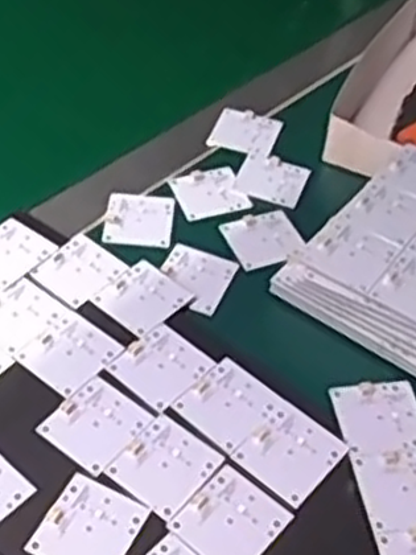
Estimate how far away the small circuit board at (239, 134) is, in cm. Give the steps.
Edges: (214, 125), (277, 138)
True size ~ 4.9 cm
Size in the image = sqrt((277 - 214)**2 + (138 - 125)**2) = 64 px
Focal length ~ 920 px
Depth = focal length * true size / size in the image = 920 * 4.9 / 64 = 70.4 cm
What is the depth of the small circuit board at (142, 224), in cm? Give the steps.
Edges: (103, 217), (173, 223)
True size ~ 4.8 cm
Size in the image = sqrt((173 - 103)**2 + (223 - 217)**2) = 70 px
Depth = focal length * true size / size in the image = 920 * 4.8 / 70 = 63.1 cm
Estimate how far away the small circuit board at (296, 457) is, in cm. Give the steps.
Edges: (259, 424), (321, 481)
True size ~ 4.5 cm
Size in the image = sqrt((321 - 259)**2 + (481 - 424)**2) = 84 px
Depth = focal length * true size / size in the image = 920 * 4.5 / 84 = 49.3 cm
